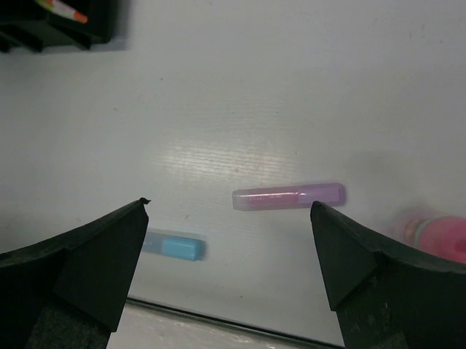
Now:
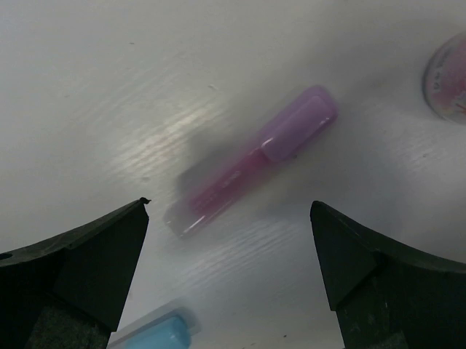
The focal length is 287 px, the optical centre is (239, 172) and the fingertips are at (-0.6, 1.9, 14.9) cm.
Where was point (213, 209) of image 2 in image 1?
[258, 204]
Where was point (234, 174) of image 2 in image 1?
[278, 195]
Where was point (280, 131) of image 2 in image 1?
[310, 193]
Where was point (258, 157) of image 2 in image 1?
[294, 197]
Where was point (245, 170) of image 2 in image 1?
[284, 197]
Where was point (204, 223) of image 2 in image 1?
[249, 209]
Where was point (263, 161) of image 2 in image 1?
[295, 200]
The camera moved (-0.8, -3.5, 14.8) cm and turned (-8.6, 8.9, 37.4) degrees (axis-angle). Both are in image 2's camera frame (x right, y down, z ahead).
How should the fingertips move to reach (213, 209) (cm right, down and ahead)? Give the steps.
Match in image 1: (258, 204)
Lens distortion: small
With the camera's turn undone = (258, 204) rotated by (8.6, -8.9, -37.4) degrees = (218, 160)
Parallax in y = 160 − 209 = -49 px
Pixels from centre = 160 − 172 = -12 px
Depth = (focal length × move down − pixels from centre × move ahead) ÷ parallax = (287 × (-3.5) − (-12) × 14.8) ÷ (-49) = (-1004.5 − (-177.6)) ÷ (-49) = -826.9 ÷ (-49) = 16.9 cm
Right of the camera = (x − centre x) × depth ÷ focal length = (213 − 239) × 16.9 ÷ 287 = -1.5 cm
Down from the camera = (y − centre y) × depth ÷ focal length = (209 − 172) × 16.9 ÷ 287 = 2.2 cm
From the fingertips = (right, down, depth) − fingertips = (-1.5, 2.2, 16.9) − (-0.6, 1.9, 14.9) = (-0.9, 0.3, 2.0) cm
Would closing now pinch that exact spot? maybe
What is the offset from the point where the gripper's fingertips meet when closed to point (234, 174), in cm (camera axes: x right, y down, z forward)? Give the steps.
Match in image 1: (278, 195)
Lens distortion: small
With the camera's turn undone = (278, 195) rotated by (8.6, -8.9, -37.4) degrees = (229, 141)
Parallax in y = 141 − 174 = -33 px
Pixels from centre = 141 − 172 = -31 px
Depth = (focal length × move down − pixels from centre × move ahead) ÷ parallax = (287 × (-3.5) − (-31) × 14.8) ÷ (-33) = (-1004.5 − (-458.8)) ÷ (-33) = -545.7 ÷ (-33) = 16.5 cm
Right of the camera = (x − centre x) × depth ÷ focal length = (234 − 239) × 16.5 ÷ 287 = -0.3 cm
Down from the camera = (y − centre y) × depth ÷ focal length = (174 − 172) × 16.5 ÷ 287 = 0.1 cm
From the fingertips = (right, down, depth) − fingertips = (-0.3, 0.1, 16.5) − (-0.6, 1.9, 14.9) = (0.3, -1.8, 1.6) cm
Would closing now pinch that exact spot? no
